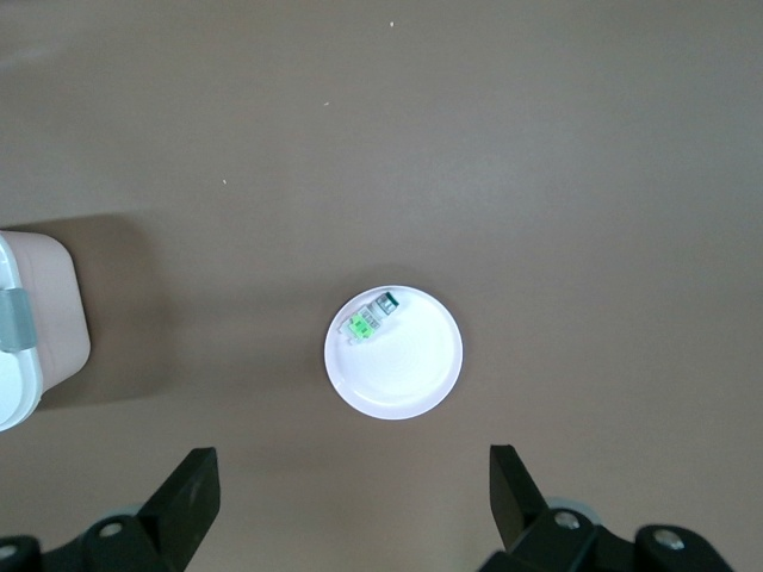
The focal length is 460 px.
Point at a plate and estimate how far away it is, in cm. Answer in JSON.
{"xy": [394, 375], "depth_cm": 63.7}
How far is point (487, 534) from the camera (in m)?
0.670
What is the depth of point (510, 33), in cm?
58.1
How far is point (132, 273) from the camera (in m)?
0.625
